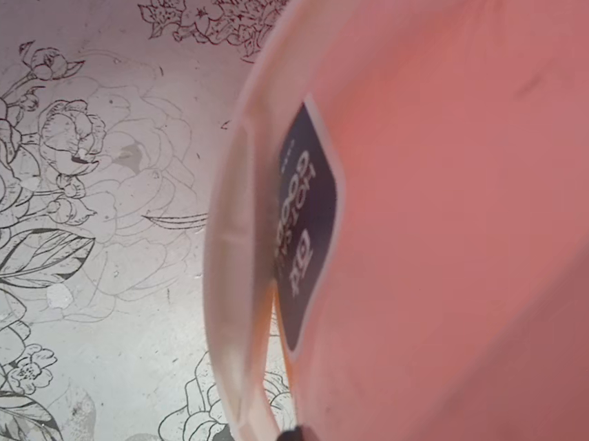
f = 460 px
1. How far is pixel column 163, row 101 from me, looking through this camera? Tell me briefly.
Pixel column 163, row 101 sits 8.8 inches from the camera.
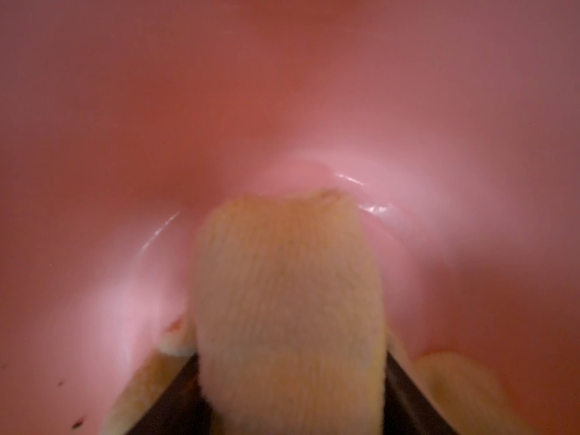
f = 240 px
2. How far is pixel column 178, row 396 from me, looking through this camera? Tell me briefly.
Pixel column 178, row 396 sits 2.5 inches from the camera.
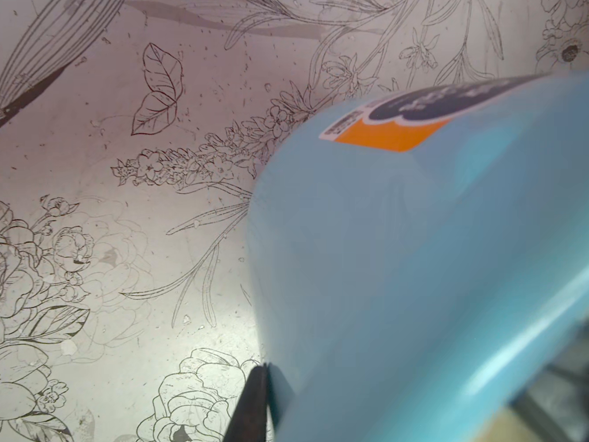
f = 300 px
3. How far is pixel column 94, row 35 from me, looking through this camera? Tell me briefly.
Pixel column 94, row 35 sits 8.3 inches from the camera.
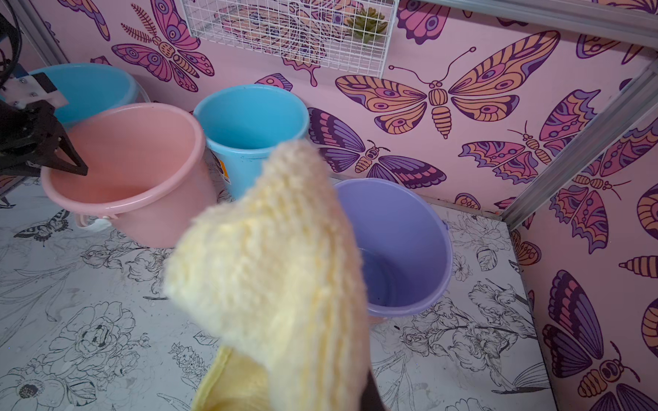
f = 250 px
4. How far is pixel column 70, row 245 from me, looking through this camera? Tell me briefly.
Pixel column 70, row 245 sits 19.2 inches from the camera.
